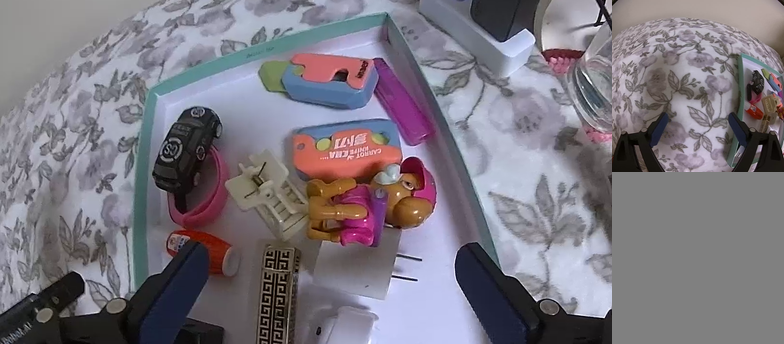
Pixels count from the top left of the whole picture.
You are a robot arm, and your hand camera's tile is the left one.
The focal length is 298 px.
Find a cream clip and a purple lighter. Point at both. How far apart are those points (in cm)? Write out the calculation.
Cream clip: at (267, 192), depth ≈ 16.0 cm
Purple lighter: at (405, 101), depth ≈ 21.0 cm
Gap across the image ≈ 10.7 cm
Depth gap = 21.0 - 16.0 = 5.0 cm
Straight-line distance = √(gap across the image² + depth gap²) = √(10.7² + 5.0²) = 11.8 cm
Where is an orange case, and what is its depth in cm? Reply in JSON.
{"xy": [349, 149], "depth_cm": 18.6}
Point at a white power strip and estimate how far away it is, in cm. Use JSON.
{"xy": [473, 28], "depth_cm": 21.4}
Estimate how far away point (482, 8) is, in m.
0.19
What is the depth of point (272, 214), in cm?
16.5
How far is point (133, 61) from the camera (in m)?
0.31
